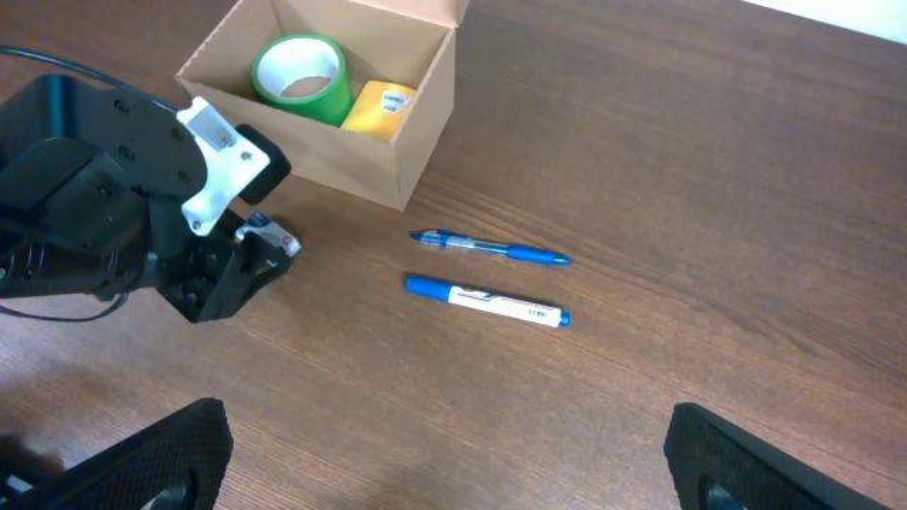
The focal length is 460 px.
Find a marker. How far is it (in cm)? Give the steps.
Position in the image: (549, 316)
Edges: (407, 283), (570, 320)
Apparent size = √((570 - 407)² + (320 - 283)²) = 167 px
Actual size ≈ 13.9 cm
Depth = focal length × actual size / apparent size = 460 × 13.9 / 167 = 38.3 cm
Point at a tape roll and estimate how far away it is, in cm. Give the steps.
Position in the image: (303, 55)
Edges: (257, 58), (350, 87)
Apparent size = √((350 - 257)² + (87 - 58)²) = 97 px
Actual size ≈ 9.3 cm
Depth = focal length × actual size / apparent size = 460 × 9.3 / 97 = 44.1 cm
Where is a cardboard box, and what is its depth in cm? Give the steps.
Position in the image: (394, 34)
Edges: (215, 30), (451, 111)
Apparent size = √((451 - 215)² + (111 - 30)²) = 250 px
Actual size ≈ 21.7 cm
Depth = focal length × actual size / apparent size = 460 × 21.7 / 250 = 39.9 cm
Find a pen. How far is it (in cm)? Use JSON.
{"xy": [440, 238], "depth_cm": 41.4}
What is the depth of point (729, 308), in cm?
39.9
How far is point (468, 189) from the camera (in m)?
0.445
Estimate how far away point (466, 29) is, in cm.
53.4
